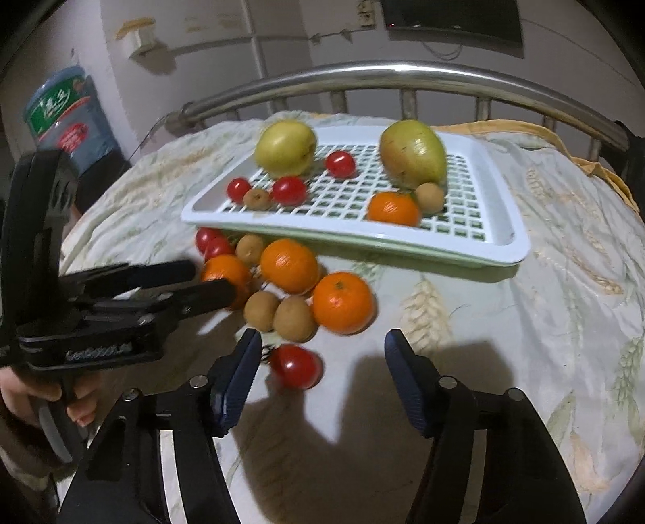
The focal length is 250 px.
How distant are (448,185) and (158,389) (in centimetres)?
31.3

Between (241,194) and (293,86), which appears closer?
(241,194)

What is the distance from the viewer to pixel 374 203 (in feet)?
0.573

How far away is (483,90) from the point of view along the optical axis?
0.879ft

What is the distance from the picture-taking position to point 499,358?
0.111 meters

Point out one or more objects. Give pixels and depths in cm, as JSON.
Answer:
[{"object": "tomato", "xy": [296, 365], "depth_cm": 11.9}]

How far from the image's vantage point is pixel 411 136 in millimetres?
187

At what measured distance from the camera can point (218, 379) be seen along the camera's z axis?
0.242 ft

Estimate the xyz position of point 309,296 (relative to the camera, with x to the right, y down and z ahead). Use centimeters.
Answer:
(-0.8, 1.8, 16.7)

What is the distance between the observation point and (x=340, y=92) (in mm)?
393

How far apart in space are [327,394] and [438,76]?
470mm

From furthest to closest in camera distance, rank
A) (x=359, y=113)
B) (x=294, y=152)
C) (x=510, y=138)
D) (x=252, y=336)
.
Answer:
1. (x=359, y=113)
2. (x=510, y=138)
3. (x=294, y=152)
4. (x=252, y=336)

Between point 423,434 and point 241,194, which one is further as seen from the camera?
point 241,194

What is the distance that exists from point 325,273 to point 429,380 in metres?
0.116

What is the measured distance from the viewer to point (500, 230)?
15.8 cm

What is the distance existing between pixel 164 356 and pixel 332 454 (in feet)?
0.426

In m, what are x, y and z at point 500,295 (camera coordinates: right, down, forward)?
(0.124, 0.018, 0.138)

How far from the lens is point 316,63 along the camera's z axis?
1.133 m
